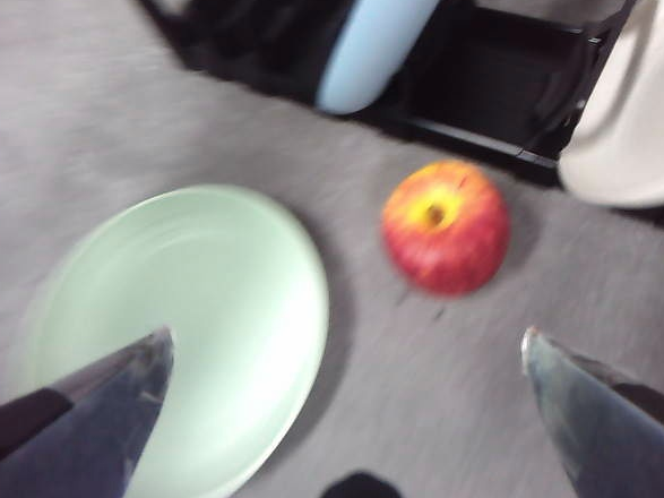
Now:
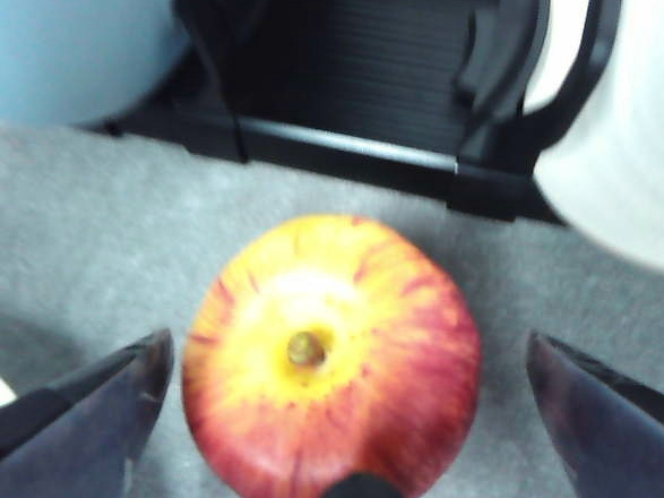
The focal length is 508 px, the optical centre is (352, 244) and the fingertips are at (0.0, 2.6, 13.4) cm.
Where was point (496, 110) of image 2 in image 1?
[547, 125]
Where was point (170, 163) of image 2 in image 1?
[369, 138]
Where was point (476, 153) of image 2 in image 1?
[531, 146]
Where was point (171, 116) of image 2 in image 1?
[378, 113]
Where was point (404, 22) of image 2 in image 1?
[510, 72]
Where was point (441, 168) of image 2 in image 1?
[511, 152]
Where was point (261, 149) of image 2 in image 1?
[421, 134]
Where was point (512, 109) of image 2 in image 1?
[556, 126]
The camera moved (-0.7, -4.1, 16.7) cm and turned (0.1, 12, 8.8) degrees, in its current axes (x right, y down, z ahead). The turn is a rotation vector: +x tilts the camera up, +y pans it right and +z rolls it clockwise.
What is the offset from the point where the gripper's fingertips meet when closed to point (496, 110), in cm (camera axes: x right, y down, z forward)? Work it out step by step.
Match in image 1: (547, 125)
Lens distortion: small
Corrected for the turn = (547, 125) rotated by (-0.1, -12, -8.8) degrees = (414, 113)
Shift in x = 414 - 496 = -82 px
Pixels from centre = 414 - 352 = 62 px
Depth = (focal length * move right - pixels from centre * move ahead) / shift = (508 * (-0.7) - 62 * 16.7) / (-82) = (-355.6 - 1035.4) / (-82) = -1391 / (-82) = 17.0 cm
Right of the camera = (x - centre x) * depth / focal length = (496 - 352) * 17.0 / 508 = 4.8 cm
Down from the camera = (y - centre y) * depth / focal length = (110 - 244) * 17.0 / 508 = -4.5 cm
From the fingertips = (right, down, depth) - fingertips = (4.8, -4.5, 17.0) - (0.0, 2.6, 13.4) = (4.8, -7.1, 3.6) cm
Would the fingertips close on that exact spot? no
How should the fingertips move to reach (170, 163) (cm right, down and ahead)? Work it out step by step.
Match in image 1: (369, 138)
Lens distortion: small
Corrected for the turn = (369, 138) rotated by (-0.1, -12, -8.8) degrees = (245, 144)
Shift in x = 245 - 170 = 75 px
Pixels from centre = 245 - 352 = -107 px
Depth = (focal length * move right - pixels from centre * move ahead) / shift = (508 * (-0.7) - (-107) * 16.7) / 75 = (-355.6 - (-1786.9)) / 75 = 1431.3 / 75 = 19.1 cm
Right of the camera = (x - centre x) * depth / focal length = (170 - 352) * 19.1 / 508 = -6.8 cm
Down from the camera = (y - centre y) * depth / focal length = (163 - 244) * 19.1 / 508 = -3.0 cm
From the fingertips = (right, down, depth) - fingertips = (-6.8, -3.0, 19.1) - (0.0, 2.6, 13.4) = (-6.8, -5.6, 5.7) cm
Would the fingertips close on that exact spot? no
